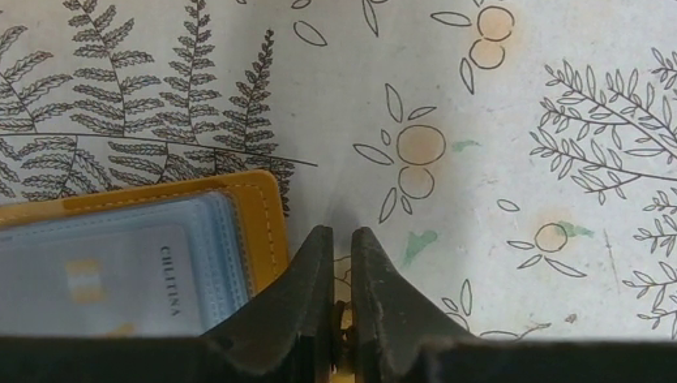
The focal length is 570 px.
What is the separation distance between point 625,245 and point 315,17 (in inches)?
4.04

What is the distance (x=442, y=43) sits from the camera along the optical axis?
0.478 feet

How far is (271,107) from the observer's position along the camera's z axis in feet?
0.492

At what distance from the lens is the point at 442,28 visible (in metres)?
0.145

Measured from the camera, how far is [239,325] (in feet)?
0.275

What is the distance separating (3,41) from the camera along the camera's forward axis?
0.497 feet

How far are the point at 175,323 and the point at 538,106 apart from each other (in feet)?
0.359

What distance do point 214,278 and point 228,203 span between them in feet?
0.063

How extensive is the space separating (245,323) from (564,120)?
0.339 feet

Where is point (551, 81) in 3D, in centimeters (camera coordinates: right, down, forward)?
(5.6, -2.9, 14.5)

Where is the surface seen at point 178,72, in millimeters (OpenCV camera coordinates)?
(-43, -32, 150)

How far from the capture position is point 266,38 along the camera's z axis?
148 mm

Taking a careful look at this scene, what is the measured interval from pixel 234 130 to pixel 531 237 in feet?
0.278

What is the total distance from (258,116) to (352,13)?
0.037 meters

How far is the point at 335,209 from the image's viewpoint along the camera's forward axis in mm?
153

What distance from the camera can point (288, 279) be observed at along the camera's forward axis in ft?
0.345

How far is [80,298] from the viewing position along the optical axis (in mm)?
145

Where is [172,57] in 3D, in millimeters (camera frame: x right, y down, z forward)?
(-44, -36, 150)
